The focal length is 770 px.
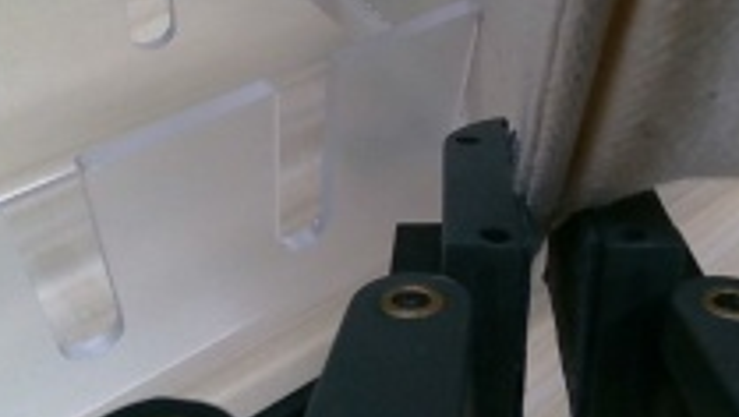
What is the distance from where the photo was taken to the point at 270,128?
0.391 ft

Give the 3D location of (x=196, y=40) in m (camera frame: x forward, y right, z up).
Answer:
(0.193, -0.041, 0.041)

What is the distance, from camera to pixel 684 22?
74mm

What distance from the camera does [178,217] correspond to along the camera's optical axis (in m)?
0.122

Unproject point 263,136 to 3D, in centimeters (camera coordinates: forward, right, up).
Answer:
(11.9, -1.5, 1.1)

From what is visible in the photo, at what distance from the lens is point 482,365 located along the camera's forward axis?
0.086 meters

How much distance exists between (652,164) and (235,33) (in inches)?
5.23

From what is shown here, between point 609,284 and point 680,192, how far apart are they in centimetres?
12.3

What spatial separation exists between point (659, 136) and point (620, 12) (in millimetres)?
16

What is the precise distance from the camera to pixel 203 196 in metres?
0.121

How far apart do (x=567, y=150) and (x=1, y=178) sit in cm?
15.0

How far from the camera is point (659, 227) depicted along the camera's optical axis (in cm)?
8.4

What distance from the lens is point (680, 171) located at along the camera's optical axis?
0.294ft

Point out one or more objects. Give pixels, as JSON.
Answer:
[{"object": "clear plastic rack", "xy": [33, 206]}]

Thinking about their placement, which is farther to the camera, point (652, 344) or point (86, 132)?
point (86, 132)

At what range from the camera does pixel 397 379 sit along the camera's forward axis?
0.066 meters

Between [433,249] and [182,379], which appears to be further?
[182,379]
